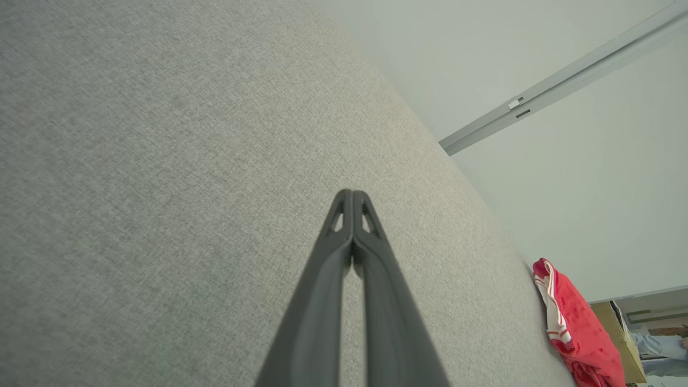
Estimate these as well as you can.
the point at column 582, row 150 distance from lens: 68.8 centimeters.
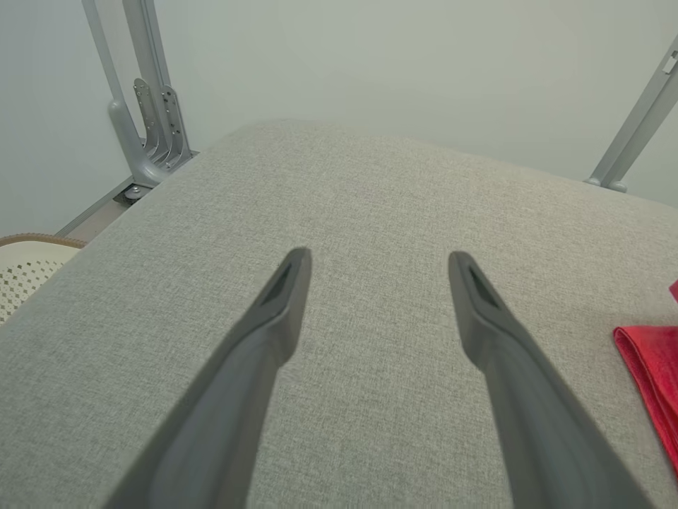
the point at column 132, row 166 distance from lens: 74.3 centimeters.
